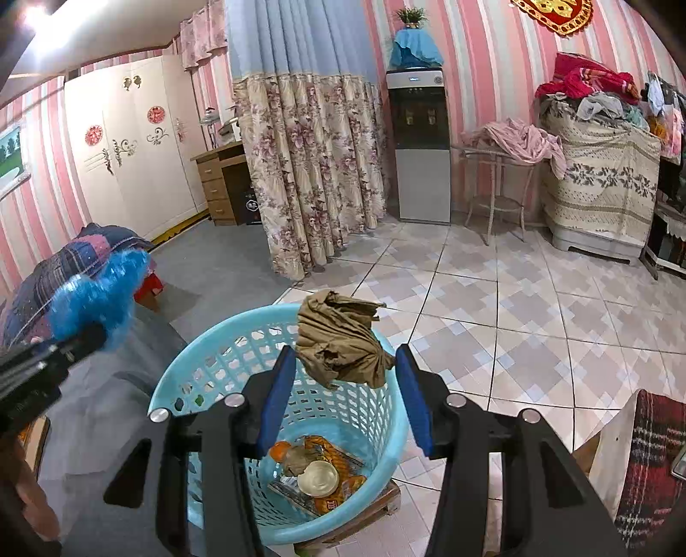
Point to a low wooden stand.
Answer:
[365, 514]

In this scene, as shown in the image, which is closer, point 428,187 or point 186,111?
point 428,187

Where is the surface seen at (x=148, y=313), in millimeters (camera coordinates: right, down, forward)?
(-438, 73, 471)

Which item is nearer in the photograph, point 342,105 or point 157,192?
point 342,105

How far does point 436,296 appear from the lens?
1.055 meters

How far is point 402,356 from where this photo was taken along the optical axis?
10.4 centimetres

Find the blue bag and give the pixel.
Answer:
(99,295)

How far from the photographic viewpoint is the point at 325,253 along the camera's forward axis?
132.3 centimetres

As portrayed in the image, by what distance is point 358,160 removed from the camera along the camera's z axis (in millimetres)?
1329

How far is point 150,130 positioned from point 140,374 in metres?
2.918

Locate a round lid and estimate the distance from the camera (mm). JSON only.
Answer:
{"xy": [319, 477], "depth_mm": 297}

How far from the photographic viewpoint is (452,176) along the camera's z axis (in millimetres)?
1666

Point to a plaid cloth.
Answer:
[647, 462]

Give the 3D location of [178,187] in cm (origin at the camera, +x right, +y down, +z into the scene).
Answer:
(-183.2, -104.1, 238.0)

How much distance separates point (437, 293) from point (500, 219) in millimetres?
992

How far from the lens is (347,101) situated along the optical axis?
1134 millimetres

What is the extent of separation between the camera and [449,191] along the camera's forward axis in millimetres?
1486

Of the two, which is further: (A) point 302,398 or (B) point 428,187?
(B) point 428,187

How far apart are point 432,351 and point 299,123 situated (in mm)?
1020

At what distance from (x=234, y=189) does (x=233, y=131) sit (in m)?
0.607

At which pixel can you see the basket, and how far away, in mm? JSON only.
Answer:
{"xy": [171, 385], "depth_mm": 224}

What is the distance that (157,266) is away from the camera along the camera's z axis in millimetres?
1866
